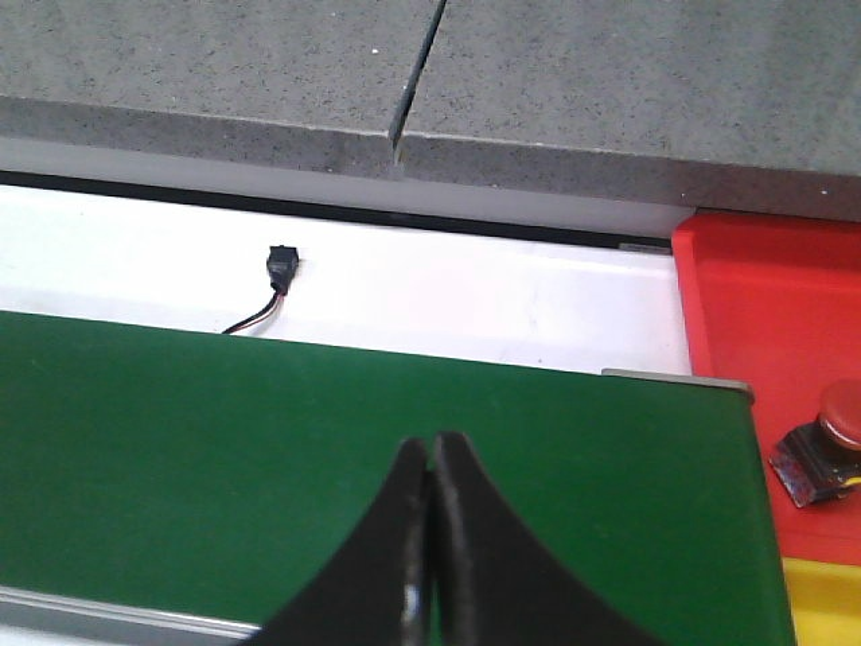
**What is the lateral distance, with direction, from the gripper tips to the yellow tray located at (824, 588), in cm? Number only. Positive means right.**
+19.4

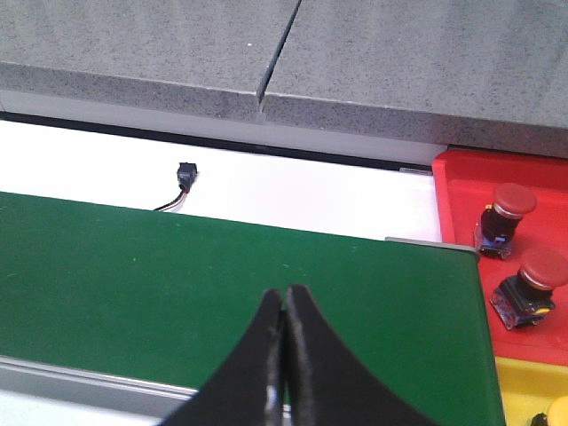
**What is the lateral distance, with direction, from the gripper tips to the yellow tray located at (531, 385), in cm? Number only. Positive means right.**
+19.5

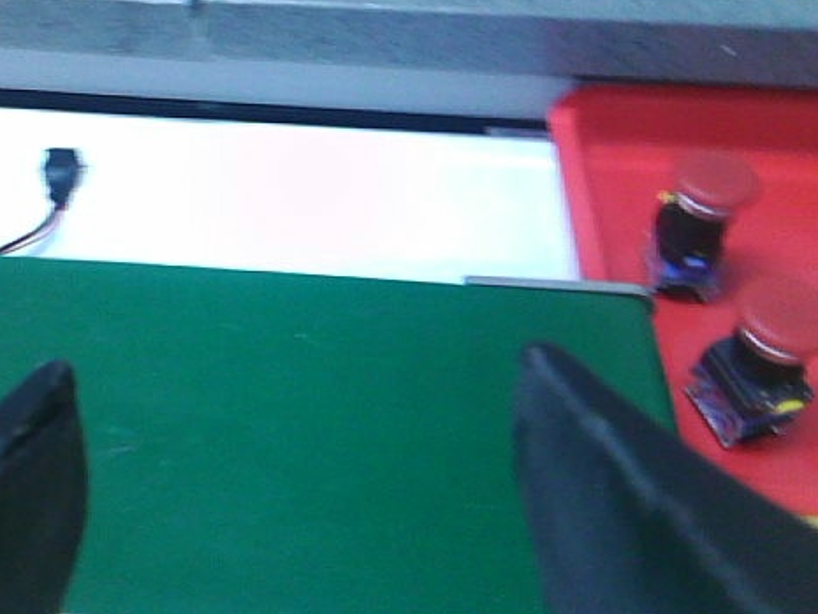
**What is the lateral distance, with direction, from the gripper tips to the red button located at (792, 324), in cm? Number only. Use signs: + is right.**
+19.2

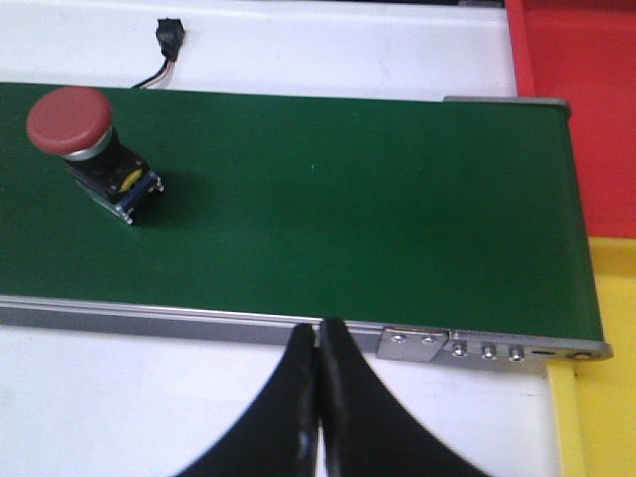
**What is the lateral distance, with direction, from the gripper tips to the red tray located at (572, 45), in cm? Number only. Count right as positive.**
+21.6

